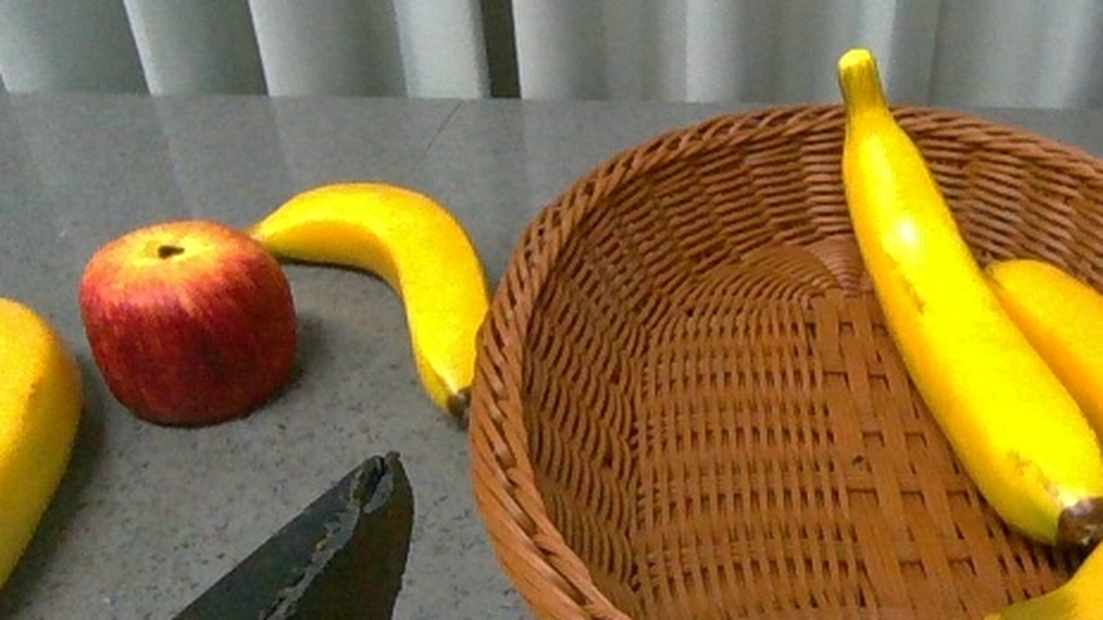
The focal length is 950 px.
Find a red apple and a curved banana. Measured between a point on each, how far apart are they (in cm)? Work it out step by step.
Red apple: at (187, 299), depth ~ 32.4 cm
Curved banana: at (391, 232), depth ~ 40.6 cm
Difference in the image plane ~ 5.2 cm
Depth difference = 40.6 - 32.4 = 8.2 cm
Straight-line distance = sqrt(difference in the image plane**2 + depth difference**2) = sqrt(5.2**2 + 8.2**2) = 9.7 cm
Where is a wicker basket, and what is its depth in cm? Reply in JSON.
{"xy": [730, 511], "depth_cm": 29.8}
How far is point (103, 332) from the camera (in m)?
0.325
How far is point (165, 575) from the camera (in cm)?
28.7
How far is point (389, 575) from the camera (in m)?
0.094
